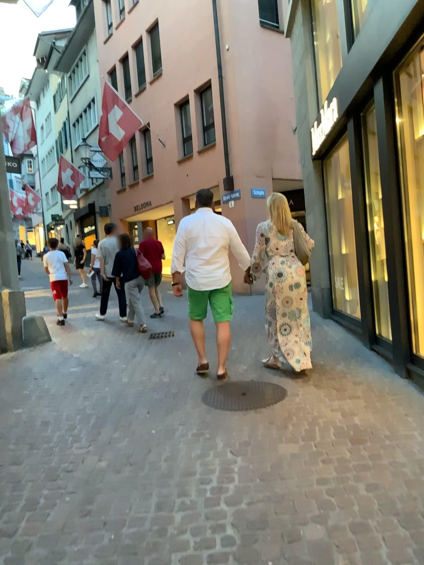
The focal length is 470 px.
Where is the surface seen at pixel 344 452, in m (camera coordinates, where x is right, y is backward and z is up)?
(0.77, -2.71, -1.01)

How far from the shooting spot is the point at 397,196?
3.87 metres

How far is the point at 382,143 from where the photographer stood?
3.97 meters

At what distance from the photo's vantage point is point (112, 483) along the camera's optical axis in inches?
104

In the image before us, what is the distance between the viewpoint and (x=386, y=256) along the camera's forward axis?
395 cm

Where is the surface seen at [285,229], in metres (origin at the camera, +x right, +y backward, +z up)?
(0.68, -4.35, 0.43)

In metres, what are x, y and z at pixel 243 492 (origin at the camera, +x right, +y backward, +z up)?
(0.16, -2.42, -1.11)

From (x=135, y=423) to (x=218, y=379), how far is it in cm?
112

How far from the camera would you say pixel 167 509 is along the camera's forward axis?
2.34 meters

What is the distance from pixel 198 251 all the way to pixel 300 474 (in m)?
2.25

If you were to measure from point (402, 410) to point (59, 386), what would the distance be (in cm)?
307

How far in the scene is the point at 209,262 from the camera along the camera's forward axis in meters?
4.28

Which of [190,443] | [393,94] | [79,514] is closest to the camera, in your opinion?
[79,514]

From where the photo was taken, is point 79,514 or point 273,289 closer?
point 79,514

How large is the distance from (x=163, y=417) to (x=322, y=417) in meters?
1.18

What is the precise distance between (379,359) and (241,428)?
1.79 m

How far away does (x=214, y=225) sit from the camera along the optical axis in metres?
4.30

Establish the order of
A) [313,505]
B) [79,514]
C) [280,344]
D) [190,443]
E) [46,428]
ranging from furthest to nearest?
[280,344] → [46,428] → [190,443] → [79,514] → [313,505]

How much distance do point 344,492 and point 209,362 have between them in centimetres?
235

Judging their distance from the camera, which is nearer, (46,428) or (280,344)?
(46,428)

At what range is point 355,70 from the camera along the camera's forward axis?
4098mm

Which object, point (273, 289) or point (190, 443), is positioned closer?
point (190, 443)

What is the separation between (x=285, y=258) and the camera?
4.31 m
